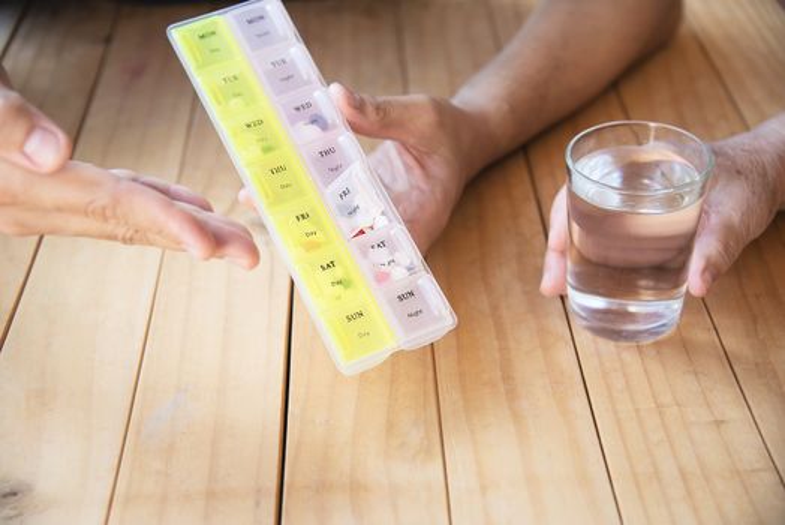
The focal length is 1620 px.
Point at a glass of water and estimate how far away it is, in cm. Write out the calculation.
Position in the image: (632, 225)
Edge pixels: (620, 339), (643, 122)
Apparent span = sqrt((643 - 620)^2 + (339 - 122)^2) = 218 px
True span ≈ 11.1 cm
Distance = focal length * true span / apparent span = 1620 * 11.1 / 218 = 82.5 cm
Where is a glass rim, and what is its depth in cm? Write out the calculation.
Position in the image: (643, 191)
Edge pixels: (565, 150), (713, 165)
Apparent span = sqrt((713 - 565)^2 + (165 - 150)^2) = 149 px
True span ≈ 7.3 cm
Distance = focal length * true span / apparent span = 1620 * 7.3 / 149 = 79.4 cm
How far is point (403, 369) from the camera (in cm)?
85.2
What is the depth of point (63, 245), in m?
0.95
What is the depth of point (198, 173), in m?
1.01
